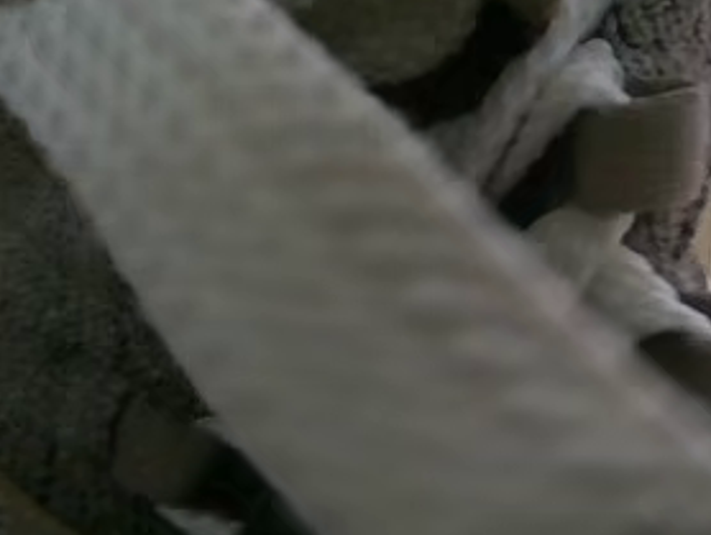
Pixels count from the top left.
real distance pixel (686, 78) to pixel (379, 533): 4.4 cm
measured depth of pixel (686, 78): 7.8 cm
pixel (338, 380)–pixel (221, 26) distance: 2.4 cm
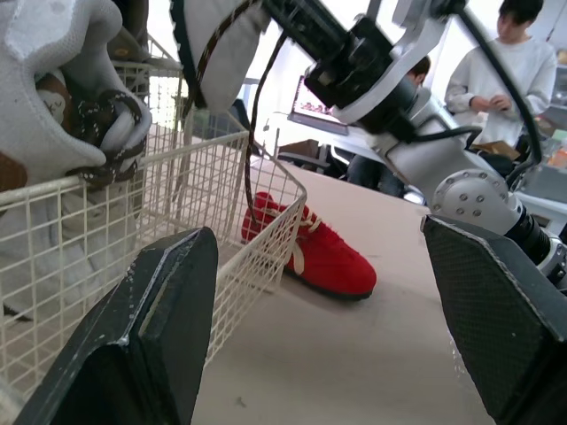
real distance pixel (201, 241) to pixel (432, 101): 22.2 cm
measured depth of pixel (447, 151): 25.5 cm
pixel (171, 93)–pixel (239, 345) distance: 22.0 cm
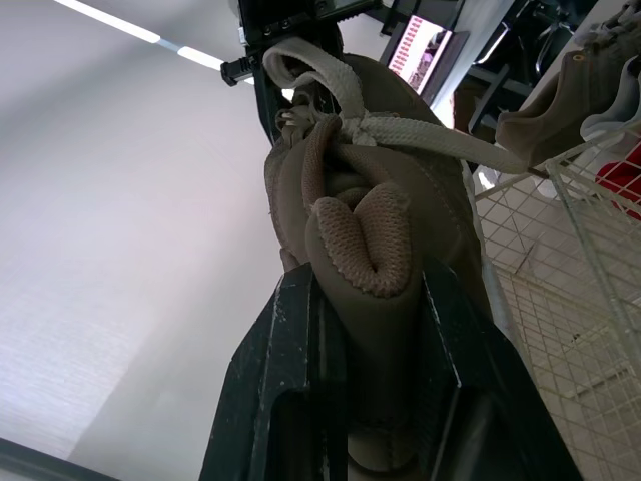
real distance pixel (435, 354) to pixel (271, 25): 17.0 cm
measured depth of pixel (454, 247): 9.5 cm
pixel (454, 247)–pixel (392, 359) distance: 3.8 cm
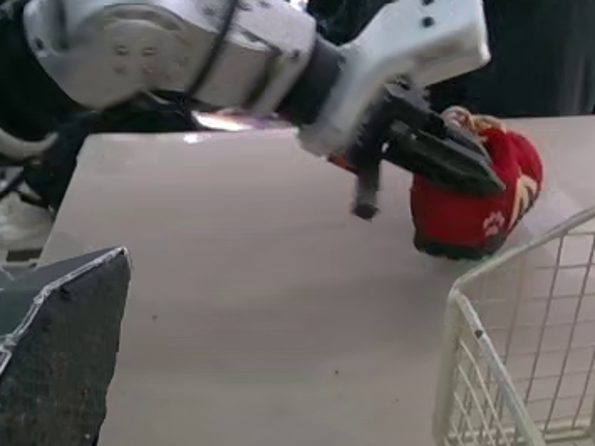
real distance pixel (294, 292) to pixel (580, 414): 17.4 cm
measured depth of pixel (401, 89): 33.6 cm
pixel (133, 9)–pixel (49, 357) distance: 24.5 cm
